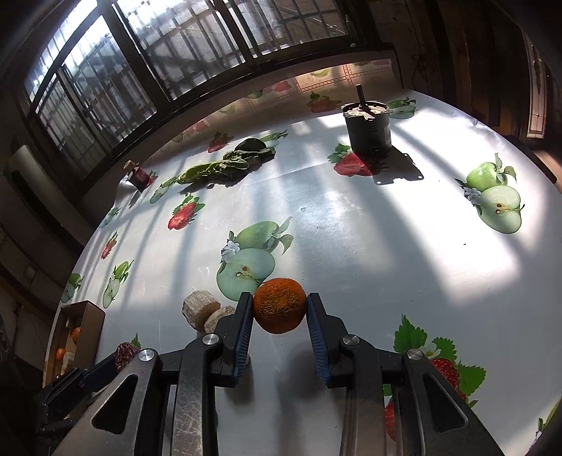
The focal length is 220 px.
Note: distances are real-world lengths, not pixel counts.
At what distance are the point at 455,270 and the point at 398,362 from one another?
4.17 inches

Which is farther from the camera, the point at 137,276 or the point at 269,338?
the point at 137,276

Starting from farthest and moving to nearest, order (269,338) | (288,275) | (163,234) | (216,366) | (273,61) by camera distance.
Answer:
(273,61)
(163,234)
(288,275)
(269,338)
(216,366)

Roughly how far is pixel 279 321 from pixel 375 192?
16.5cm

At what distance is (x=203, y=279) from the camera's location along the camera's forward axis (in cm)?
21.2

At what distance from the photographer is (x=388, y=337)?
0.118 m

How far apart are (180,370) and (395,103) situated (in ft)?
1.569

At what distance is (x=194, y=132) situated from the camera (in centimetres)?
51.6

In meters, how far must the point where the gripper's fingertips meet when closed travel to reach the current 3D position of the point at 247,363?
0.059

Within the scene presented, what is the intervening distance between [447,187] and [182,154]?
2.045ft

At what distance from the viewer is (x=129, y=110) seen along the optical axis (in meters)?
1.021

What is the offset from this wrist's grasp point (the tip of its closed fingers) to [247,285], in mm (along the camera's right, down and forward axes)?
(-28, 2, 59)

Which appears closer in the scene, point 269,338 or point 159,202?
point 269,338

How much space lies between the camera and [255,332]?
157 mm

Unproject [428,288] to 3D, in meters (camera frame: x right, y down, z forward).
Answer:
(0.108, 0.033, 0.125)

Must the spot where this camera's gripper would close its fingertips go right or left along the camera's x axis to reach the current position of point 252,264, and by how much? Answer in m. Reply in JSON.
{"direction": "left", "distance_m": 0.025}

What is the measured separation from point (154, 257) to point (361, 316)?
10.96 inches

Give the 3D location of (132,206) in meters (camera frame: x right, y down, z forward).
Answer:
(-0.403, -0.101, 0.494)

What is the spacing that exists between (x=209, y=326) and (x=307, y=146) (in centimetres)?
28.3

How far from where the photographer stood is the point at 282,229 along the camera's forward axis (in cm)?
21.6

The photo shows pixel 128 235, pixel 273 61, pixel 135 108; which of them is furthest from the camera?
pixel 135 108

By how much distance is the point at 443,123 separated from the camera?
0.209 meters

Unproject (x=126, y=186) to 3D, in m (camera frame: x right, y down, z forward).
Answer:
(-0.503, -0.187, 0.574)

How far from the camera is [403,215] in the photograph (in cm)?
17.0

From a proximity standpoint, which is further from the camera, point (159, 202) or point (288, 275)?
point (159, 202)

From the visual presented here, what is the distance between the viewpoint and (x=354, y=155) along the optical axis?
0.835 ft

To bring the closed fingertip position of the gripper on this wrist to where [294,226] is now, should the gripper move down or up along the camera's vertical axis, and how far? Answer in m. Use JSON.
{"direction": "up", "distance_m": 0.053}
